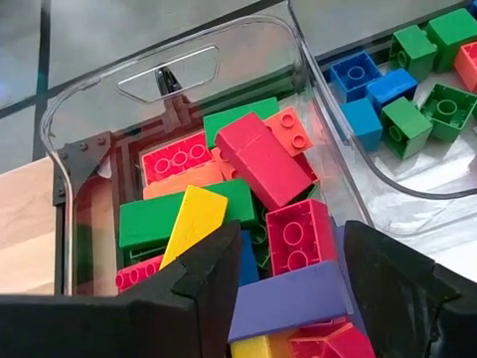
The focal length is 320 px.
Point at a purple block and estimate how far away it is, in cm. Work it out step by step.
Location: (287, 297)
Opposite edges: (284, 274), (293, 326)
Size in pixels = √((293 - 284)² + (326 - 274)²) = 53 px
Actual size ≈ 2.3 cm
Depth = focal length × actual size / size in pixels = 320 × 2.3 / 53 = 13.9 cm
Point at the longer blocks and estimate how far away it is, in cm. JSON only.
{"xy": [261, 158], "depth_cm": 20.2}
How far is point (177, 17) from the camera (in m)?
1.808
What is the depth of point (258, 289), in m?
0.156
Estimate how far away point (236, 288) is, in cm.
9.8
